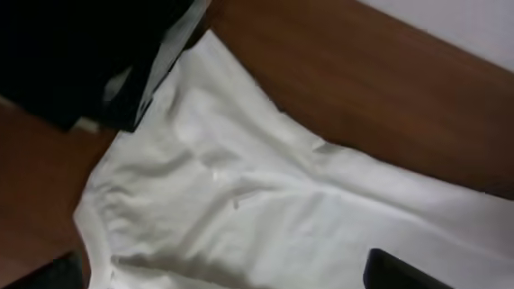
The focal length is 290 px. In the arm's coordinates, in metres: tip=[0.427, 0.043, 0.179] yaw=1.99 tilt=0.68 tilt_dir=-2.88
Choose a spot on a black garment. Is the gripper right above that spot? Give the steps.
Black garment: pixel (28, 45)
Going straight down, the gripper lands at: (198, 240)
Offset right in the image: about -0.152 m
Offset up in the image: about 0.161 m
Image right, in the arm's axes = (cos(yaw), sin(yaw)) = (cos(1.99), sin(1.99)) = (-0.407, 0.913)
Image up, in the arm's axes = (-sin(yaw), cos(yaw)) = (-0.913, -0.407)
Move = offset right * image right + offset up * image up = -0.152 * (-0.407, 0.913) + 0.161 * (-0.913, -0.407) = (-0.085, -0.204) m
New position = tip + move = (0.427, 0.043) + (-0.085, -0.204) = (0.342, -0.161) m
Distance to move = sqrt((-0.085)^2 + (-0.204)^2) = 0.221 m
Lined up (within 0.02 m)? 0.221 >= 0.02, so no
